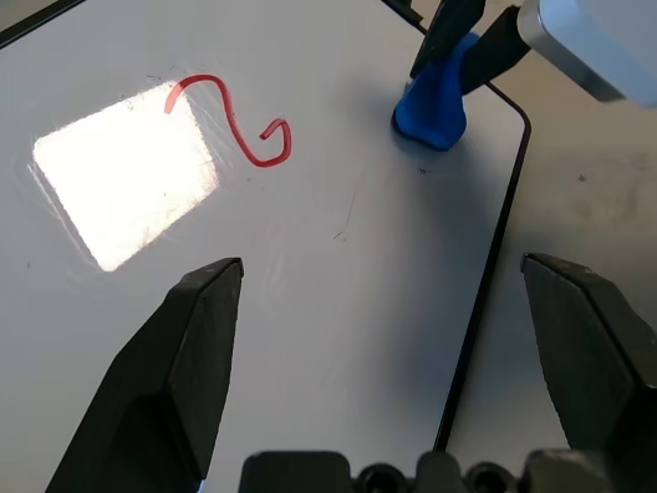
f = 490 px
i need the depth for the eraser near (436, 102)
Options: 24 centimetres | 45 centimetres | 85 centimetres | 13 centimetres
24 centimetres
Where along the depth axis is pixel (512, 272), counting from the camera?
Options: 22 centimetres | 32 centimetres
22 centimetres
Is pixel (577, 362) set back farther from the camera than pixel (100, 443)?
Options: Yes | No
Yes
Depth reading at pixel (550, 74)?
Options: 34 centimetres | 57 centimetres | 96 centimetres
34 centimetres
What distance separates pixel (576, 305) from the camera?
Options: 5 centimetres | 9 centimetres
9 centimetres
